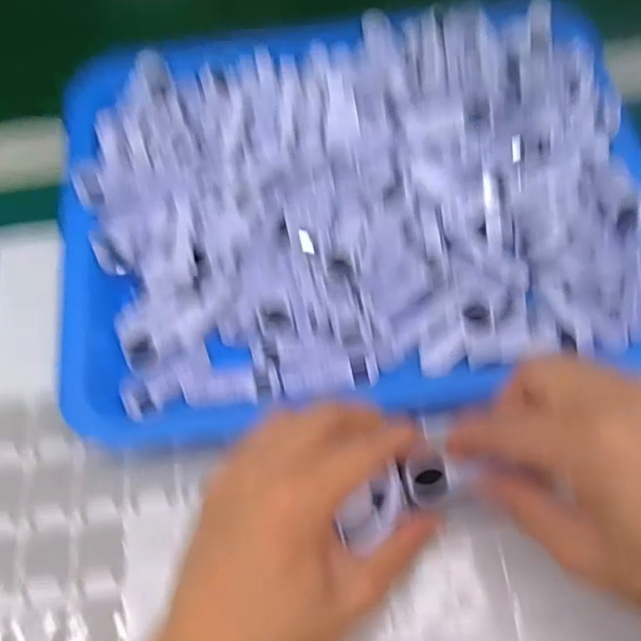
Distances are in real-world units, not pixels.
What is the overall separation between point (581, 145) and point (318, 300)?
0.174 m

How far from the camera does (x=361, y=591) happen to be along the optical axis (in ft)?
0.744

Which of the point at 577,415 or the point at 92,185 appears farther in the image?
the point at 92,185

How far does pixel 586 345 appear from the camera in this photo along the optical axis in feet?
1.050

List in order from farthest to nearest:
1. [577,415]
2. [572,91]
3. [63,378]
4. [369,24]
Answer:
[369,24], [572,91], [63,378], [577,415]

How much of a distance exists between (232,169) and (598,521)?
27.4cm

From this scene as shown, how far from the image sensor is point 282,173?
376mm

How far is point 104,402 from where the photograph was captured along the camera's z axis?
331 mm

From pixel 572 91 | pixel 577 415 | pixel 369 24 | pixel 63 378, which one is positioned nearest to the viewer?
pixel 577 415

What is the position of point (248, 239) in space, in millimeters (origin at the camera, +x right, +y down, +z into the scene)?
(-39, -44, 360)

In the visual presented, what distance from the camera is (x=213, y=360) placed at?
347 millimetres

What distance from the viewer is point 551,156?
14.21 inches

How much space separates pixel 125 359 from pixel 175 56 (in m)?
0.199

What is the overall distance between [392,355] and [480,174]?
118 mm

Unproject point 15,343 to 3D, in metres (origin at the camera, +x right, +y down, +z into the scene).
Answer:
(-0.173, 0.015, 0.370)

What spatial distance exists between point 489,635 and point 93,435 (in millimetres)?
219

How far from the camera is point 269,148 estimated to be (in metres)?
0.381

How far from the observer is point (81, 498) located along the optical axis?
325mm

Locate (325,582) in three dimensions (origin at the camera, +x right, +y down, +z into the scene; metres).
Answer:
(0.002, 0.095, 0.218)

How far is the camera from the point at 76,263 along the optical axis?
0.363 metres

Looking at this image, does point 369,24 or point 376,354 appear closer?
point 376,354

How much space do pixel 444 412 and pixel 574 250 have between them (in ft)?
0.373

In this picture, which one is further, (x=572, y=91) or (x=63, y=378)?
(x=572, y=91)
